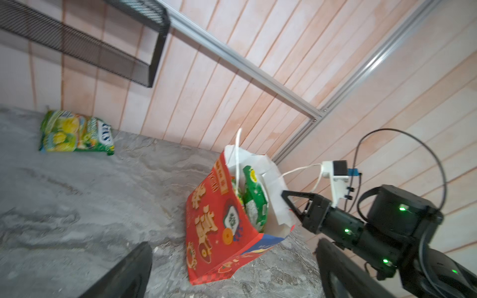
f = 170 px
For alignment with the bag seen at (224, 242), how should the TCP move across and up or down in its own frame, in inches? 0.6 in to the left; 7.3 in down
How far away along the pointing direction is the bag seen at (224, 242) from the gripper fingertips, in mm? 145 mm
